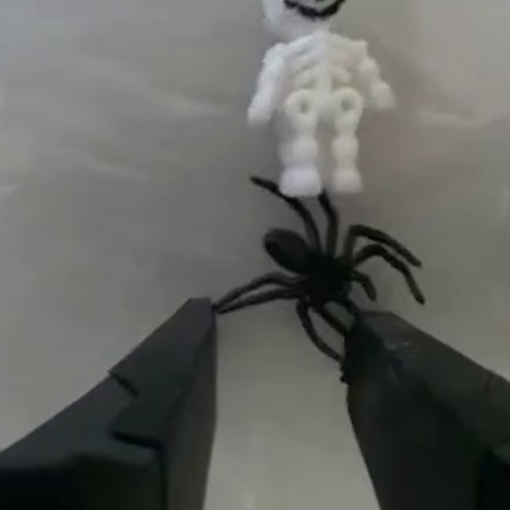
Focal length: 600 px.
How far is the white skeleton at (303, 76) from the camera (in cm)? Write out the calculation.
Real span ≈ 1.7 cm
Edge pixels: (252, 96), (370, 52)
Apparent span = √((370 - 252)² + (96 - 52)²) = 126 px
Depth = focal length · real span / apparent span = 600 · 1.7 / 126 = 8.1 cm
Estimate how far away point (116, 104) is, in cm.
8.8
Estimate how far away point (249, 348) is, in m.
0.10
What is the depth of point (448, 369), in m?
0.08
